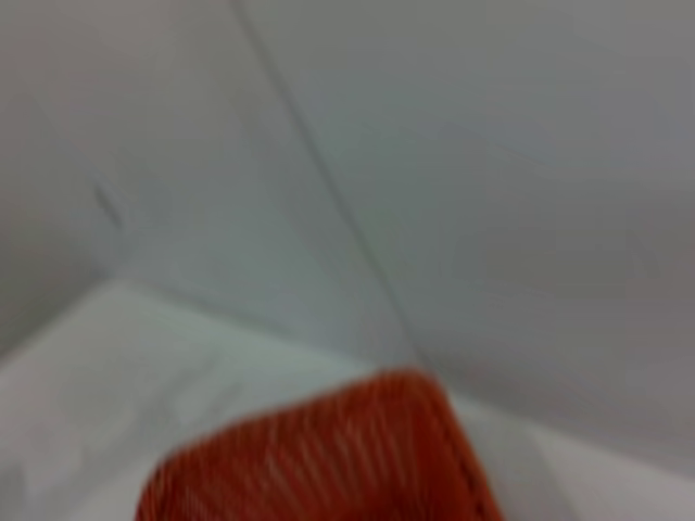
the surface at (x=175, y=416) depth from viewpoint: 0.60 metres
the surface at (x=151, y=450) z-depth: 0.58 metres
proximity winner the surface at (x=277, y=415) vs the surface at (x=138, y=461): the surface at (x=277, y=415)
